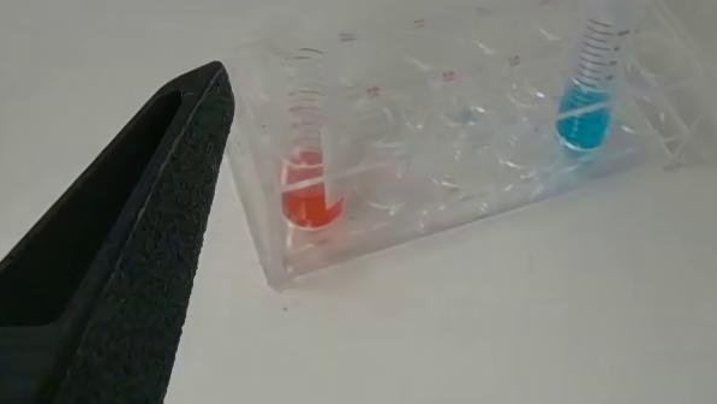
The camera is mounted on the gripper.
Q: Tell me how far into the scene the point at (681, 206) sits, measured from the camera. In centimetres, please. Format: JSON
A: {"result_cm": 43.1}
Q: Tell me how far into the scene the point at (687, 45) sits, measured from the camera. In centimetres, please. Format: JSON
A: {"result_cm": 49.6}
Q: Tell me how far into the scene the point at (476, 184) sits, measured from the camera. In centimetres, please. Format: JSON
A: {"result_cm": 42.6}
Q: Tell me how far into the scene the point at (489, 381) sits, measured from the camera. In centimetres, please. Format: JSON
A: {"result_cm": 37.4}
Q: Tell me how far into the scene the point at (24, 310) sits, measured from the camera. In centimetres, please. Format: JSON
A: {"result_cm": 8.2}
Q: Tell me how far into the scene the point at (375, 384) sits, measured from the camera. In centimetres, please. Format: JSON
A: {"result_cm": 37.2}
